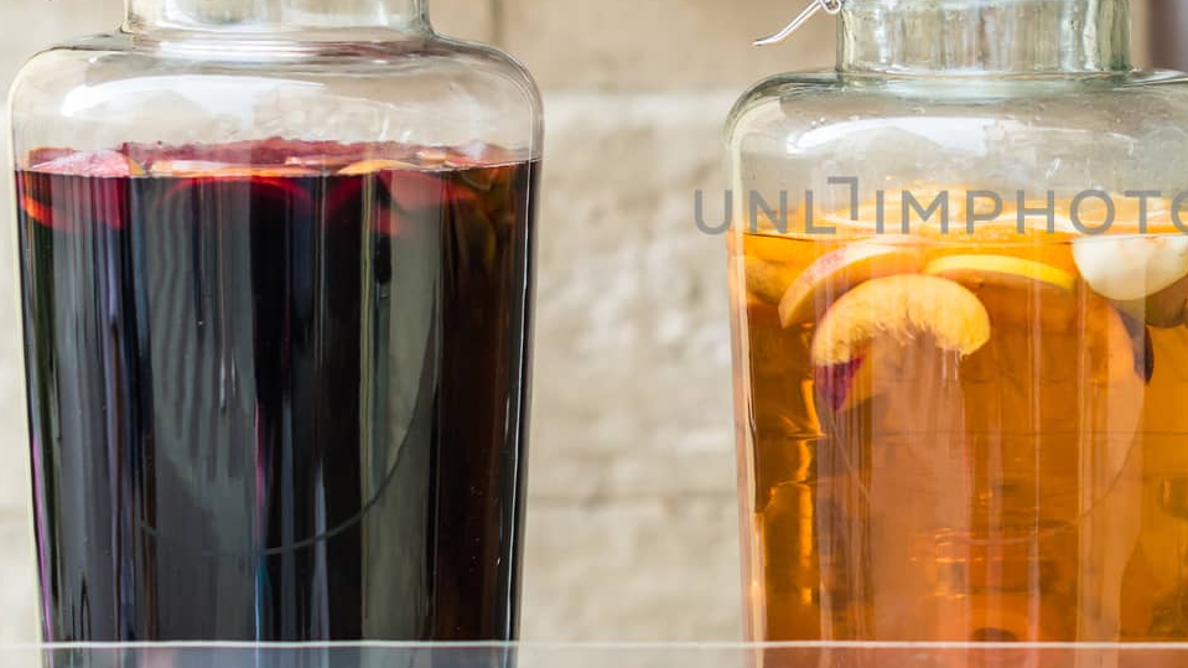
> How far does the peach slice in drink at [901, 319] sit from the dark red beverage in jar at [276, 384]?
approximately 222 mm
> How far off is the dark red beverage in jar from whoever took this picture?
approximately 1067 mm
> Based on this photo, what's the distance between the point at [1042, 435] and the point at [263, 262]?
approximately 277 mm
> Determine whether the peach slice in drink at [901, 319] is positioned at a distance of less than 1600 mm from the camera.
yes
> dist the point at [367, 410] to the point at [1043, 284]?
approximately 245 mm
